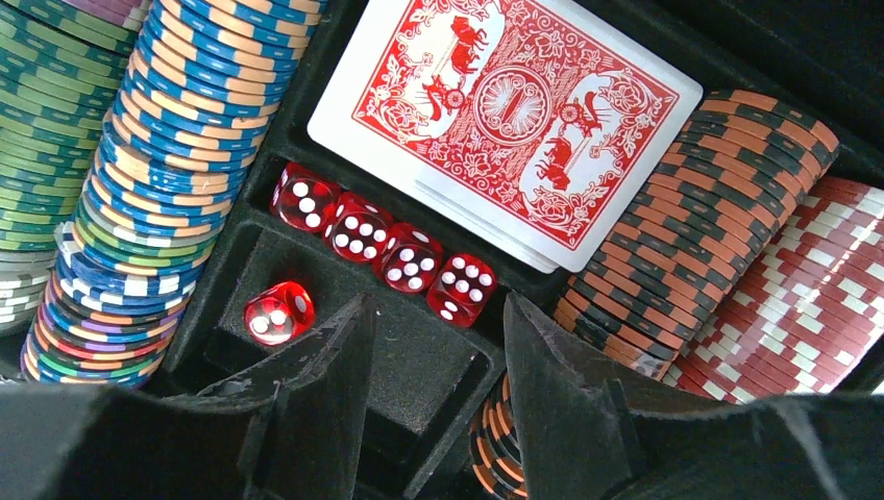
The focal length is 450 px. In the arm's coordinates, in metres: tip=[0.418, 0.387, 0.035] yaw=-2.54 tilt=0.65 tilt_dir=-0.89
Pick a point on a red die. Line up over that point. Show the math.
Red die: at (465, 283)
Spot straight below the gripper: (440, 301)
Gap right in the picture ≈ 0.008 m
Gap up in the picture ≈ 0.008 m
Picture right, in the arm's axes = (cos(yaw), sin(yaw)) = (cos(-2.54), sin(-2.54)) = (-0.824, -0.566)
Picture up, in the arm's axes = (-sin(yaw), cos(yaw)) = (0.566, -0.824)
Move = gap right × picture right + gap up × picture up = 0.008 × (-0.824, -0.566) + 0.008 × (0.566, -0.824) = (-0.002, -0.011) m
New position = tip + move = (0.418, 0.387) + (-0.002, -0.011) = (0.416, 0.376) m
Distance to move = √((-0.002)² + (-0.011)²) = 0.011 m
Lined up to begin with (within 0.02 m)? 0.011 < 0.02, so yes
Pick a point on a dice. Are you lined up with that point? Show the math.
Dice: at (277, 313)
Spot straight below the gripper: (440, 301)
Gap right in the picture ≈ -0.056 m
Gap up in the picture ≈ -0.005 m
Picture right, in the arm's axes = (cos(yaw), sin(yaw)) = (cos(-2.54), sin(-2.54)) = (-0.824, -0.566)
Picture up, in the arm's axes = (-sin(yaw), cos(yaw)) = (0.566, -0.824)
Move = gap right × picture right + gap up × picture up = -0.056 × (-0.824, -0.566) + (-0.005) × (0.566, -0.824) = (0.043, 0.036) m
New position = tip + move = (0.418, 0.387) + (0.043, 0.036) = (0.461, 0.423) m
Distance to move = √(0.043² + 0.036²) = 0.056 m
Lined up (within 0.02 m)? 0.056 ≥ 0.02, so no
